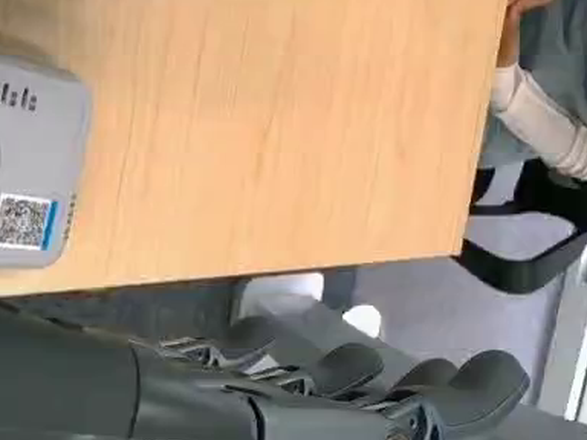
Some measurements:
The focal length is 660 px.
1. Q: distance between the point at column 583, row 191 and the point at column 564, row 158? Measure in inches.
8.8 inches
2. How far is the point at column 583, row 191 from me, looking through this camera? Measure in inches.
44.2 inches
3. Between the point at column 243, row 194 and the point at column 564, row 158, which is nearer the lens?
the point at column 243, row 194
